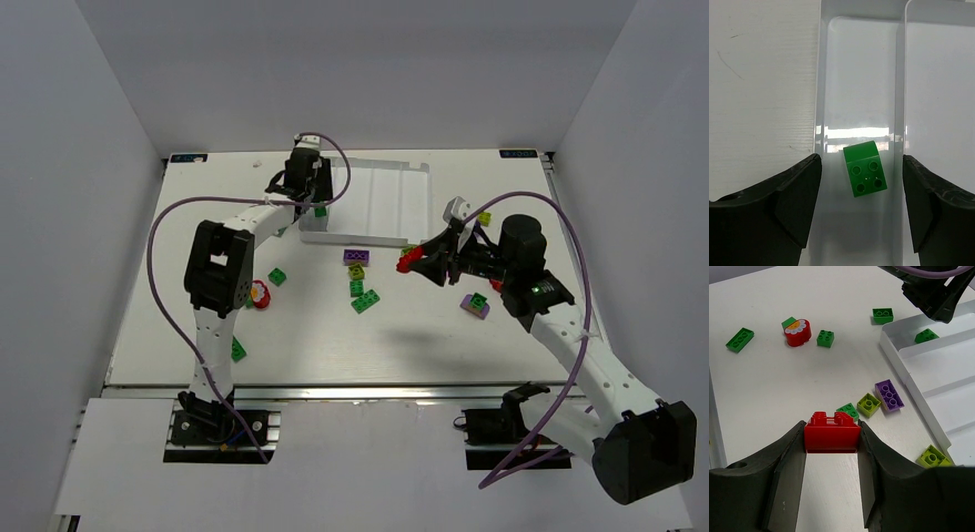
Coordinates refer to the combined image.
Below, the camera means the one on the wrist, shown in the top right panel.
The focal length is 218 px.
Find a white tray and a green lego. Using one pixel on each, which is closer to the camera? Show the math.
White tray: pixel (901, 83), depth ≈ 22.0 cm
Green lego: pixel (865, 176), depth ≈ 19.8 cm
Depths: 19.8 < 22.0
Closer to the camera: green lego
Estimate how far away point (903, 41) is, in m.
0.209
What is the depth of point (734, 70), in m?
0.221
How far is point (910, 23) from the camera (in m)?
0.234
